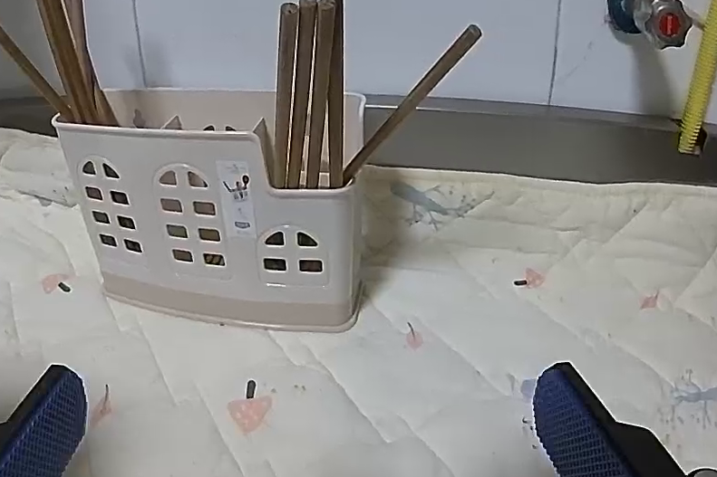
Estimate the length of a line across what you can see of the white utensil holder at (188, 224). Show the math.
True span ~ 15.3 cm
Edge pixels: (204, 317), (208, 90)
Apparent span = sqrt((208 - 204)**2 + (317 - 90)**2) = 227 px
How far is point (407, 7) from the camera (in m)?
0.382
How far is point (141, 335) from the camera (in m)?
0.365
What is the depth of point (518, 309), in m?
0.370
